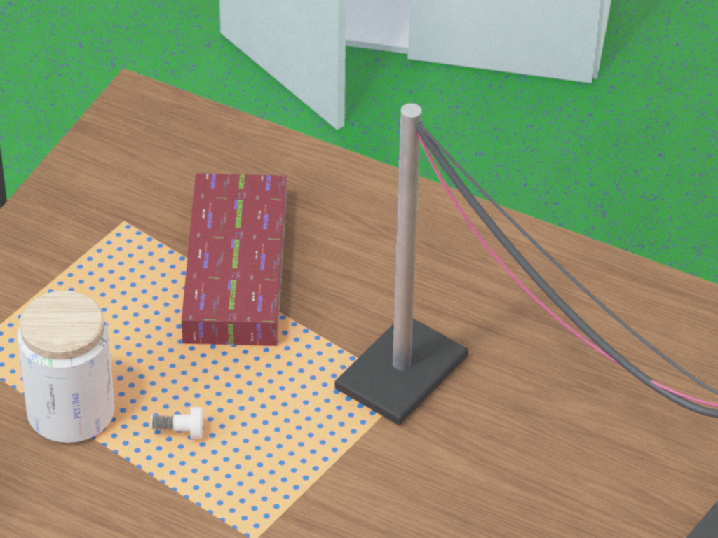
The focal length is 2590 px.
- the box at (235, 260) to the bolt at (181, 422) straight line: 0.7 feet
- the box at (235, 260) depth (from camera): 8.7 feet
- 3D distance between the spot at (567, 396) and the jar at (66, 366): 1.6 feet
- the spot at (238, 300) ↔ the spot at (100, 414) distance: 0.6 feet
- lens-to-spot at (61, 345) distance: 7.9 feet
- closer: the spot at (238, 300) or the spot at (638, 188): the spot at (238, 300)
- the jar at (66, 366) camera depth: 8.0 feet
